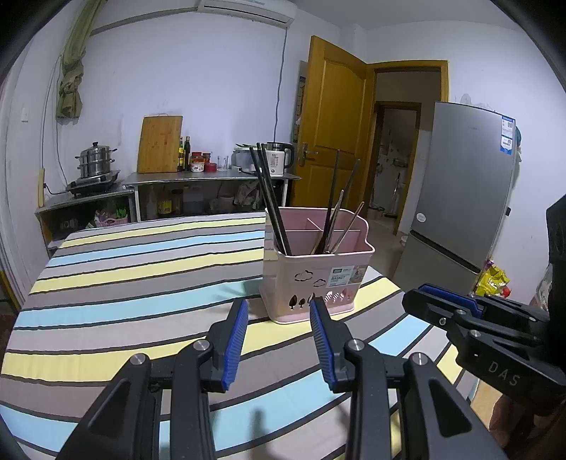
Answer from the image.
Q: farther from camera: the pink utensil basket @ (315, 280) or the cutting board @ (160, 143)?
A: the cutting board
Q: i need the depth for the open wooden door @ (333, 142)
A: about 162.5 cm
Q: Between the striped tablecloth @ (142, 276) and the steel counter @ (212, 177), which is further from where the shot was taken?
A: the steel counter
